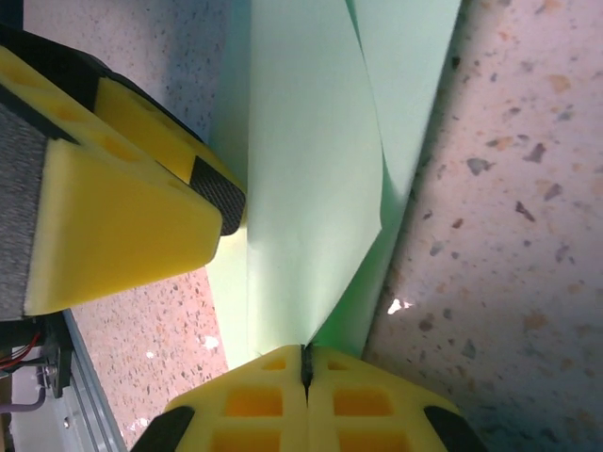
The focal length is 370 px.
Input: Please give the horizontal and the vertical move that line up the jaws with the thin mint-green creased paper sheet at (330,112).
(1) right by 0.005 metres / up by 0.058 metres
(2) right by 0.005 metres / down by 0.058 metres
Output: 1
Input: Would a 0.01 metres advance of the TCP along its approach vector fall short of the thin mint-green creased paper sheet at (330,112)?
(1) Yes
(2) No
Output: 1
